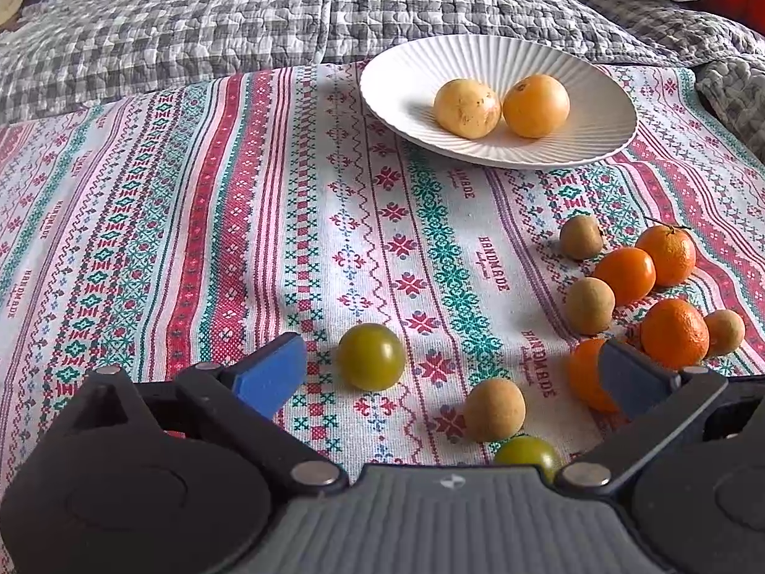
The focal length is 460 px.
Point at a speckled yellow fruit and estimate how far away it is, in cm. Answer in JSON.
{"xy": [467, 107], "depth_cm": 31.0}
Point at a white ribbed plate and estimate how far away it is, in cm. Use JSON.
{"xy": [398, 85], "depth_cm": 34.6}
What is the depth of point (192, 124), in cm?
33.3
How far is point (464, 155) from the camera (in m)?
0.262
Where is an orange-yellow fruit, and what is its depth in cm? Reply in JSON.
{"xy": [535, 104], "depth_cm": 32.1}
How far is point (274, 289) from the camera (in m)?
0.219
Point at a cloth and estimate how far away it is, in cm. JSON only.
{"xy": [161, 232], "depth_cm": 24.7}
